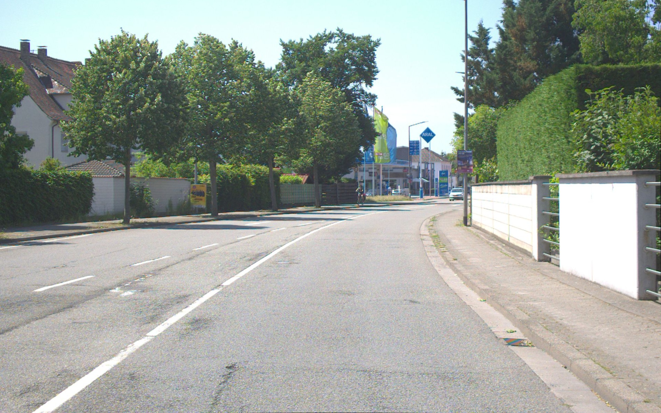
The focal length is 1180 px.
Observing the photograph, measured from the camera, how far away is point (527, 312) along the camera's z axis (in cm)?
1368

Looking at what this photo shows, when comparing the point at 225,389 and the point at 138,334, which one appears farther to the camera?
the point at 138,334

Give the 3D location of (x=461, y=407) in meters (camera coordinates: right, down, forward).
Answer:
(0.93, 1.42, 8.21)

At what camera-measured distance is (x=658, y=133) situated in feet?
51.0

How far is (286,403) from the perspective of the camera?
824 cm

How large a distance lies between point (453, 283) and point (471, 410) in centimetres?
1083

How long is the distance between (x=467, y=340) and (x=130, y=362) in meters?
3.45

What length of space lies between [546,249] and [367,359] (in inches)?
497

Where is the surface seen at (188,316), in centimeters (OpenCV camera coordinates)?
(-163, 132, 1379)

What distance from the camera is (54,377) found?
9.45 meters

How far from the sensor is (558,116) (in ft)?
84.0

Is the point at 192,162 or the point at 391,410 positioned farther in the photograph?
the point at 192,162

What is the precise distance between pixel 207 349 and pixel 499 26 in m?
53.9

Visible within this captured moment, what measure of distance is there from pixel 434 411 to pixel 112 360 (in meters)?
3.40

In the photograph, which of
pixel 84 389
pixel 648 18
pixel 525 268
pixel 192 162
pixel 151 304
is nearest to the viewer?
pixel 84 389

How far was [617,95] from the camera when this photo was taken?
1849 centimetres

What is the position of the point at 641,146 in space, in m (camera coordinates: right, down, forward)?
(4.15, -0.74, 15.65)

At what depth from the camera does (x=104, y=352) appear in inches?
425

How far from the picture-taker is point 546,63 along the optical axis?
60718 mm

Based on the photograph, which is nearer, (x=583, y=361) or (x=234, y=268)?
(x=583, y=361)

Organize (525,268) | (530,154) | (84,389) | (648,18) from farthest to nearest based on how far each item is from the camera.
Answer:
(648,18)
(530,154)
(525,268)
(84,389)

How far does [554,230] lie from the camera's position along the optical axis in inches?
872

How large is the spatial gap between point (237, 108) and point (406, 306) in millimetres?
40099
